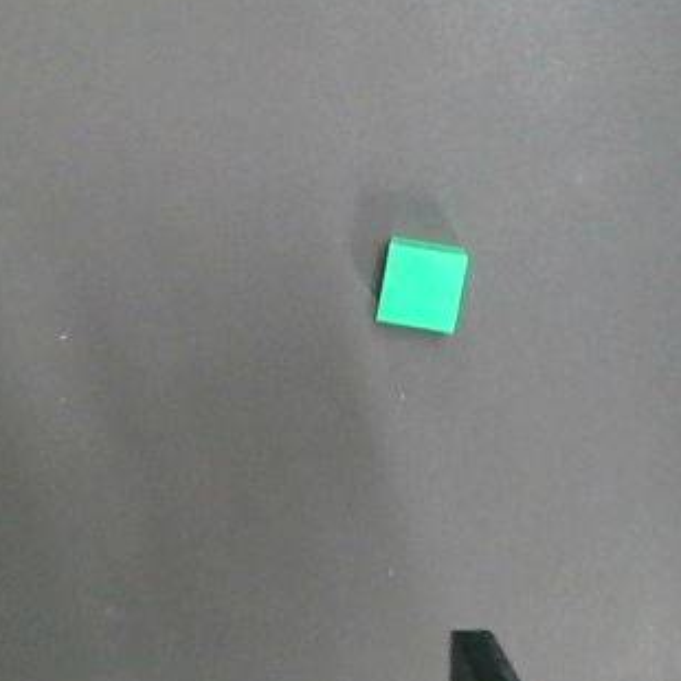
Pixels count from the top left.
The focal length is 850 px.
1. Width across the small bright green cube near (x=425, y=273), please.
approximately 1.4 inches
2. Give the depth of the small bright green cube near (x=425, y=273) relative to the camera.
approximately 14.9 inches
